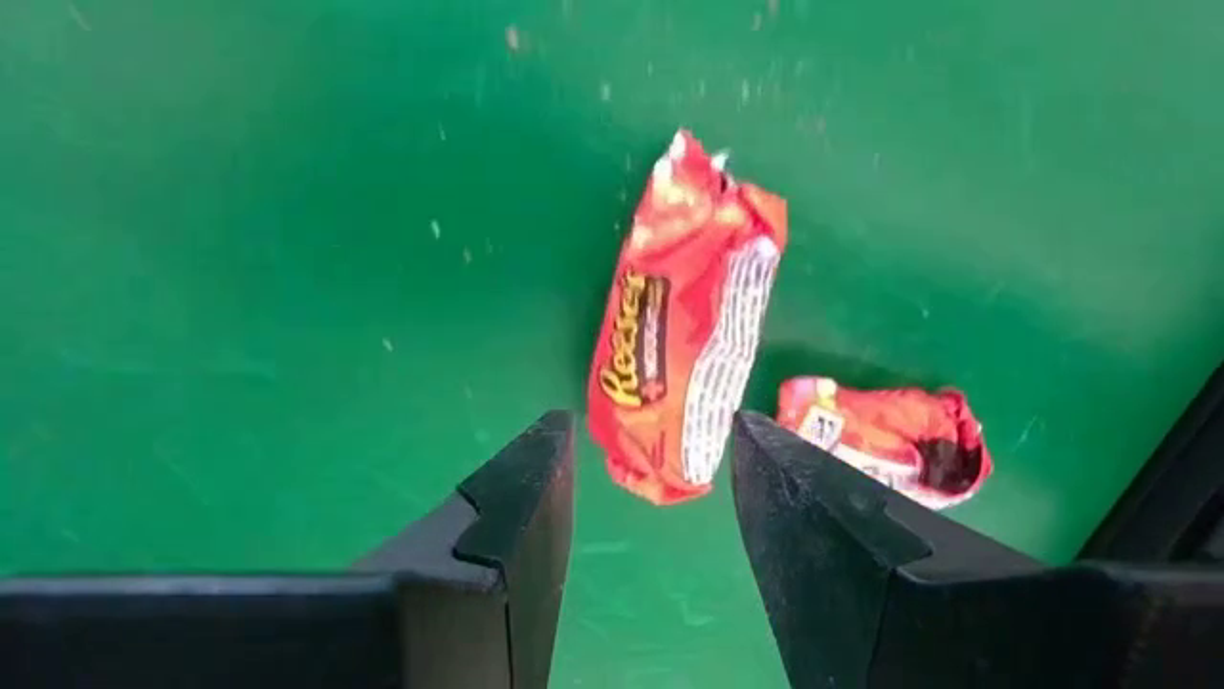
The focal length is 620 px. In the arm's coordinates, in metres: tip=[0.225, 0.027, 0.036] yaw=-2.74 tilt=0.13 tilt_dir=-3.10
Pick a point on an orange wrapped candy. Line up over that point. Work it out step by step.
Orange wrapped candy: pixel (677, 374)
Where the gripper would land: (645, 378)
Offset right in the image ≈ 0.007 m
Offset up in the image ≈ 0.000 m
Image right, in the arm's axes = (cos(yaw), sin(yaw)) = (cos(-2.74), sin(-2.74)) = (-0.920, -0.391)
Image up, in the arm's axes = (-sin(yaw), cos(yaw)) = (0.391, -0.920)
Move = offset right · image right + offset up · image up = 0.007 · (-0.920, -0.391) + 0.000 · (0.391, -0.920) = (-0.006, -0.003) m
Goal = tip + move = (0.225, 0.027) + (-0.006, -0.003) = (0.219, 0.024) m
Length of the move = √((-0.006)² + (-0.003)²) = 0.007 m
Lined up to begin with (within 0.02 m)? 0.007 < 0.02, so yes
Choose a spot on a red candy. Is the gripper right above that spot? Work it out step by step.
Red candy: pixel (884, 431)
Where the gripper would land: (645, 378)
Offset right in the image ≈ 0.060 m
Offset up in the image ≈ -0.020 m
Image right, in the arm's axes = (cos(yaw), sin(yaw)) = (cos(-2.74), sin(-2.74)) = (-0.920, -0.391)
Image up, in the arm's axes = (-sin(yaw), cos(yaw)) = (0.391, -0.920)
Move = offset right · image right + offset up · image up = 0.060 · (-0.920, -0.391) + (-0.020) · (0.391, -0.920) = (-0.063, -0.005) m
Goal = tip + move = (0.225, 0.027) + (-0.063, -0.005) = (0.162, 0.022) m
Length of the move = √((-0.063)² + (-0.005)²) = 0.063 m
Lined up (within 0.02 m)? 0.063 ≥ 0.02, so no
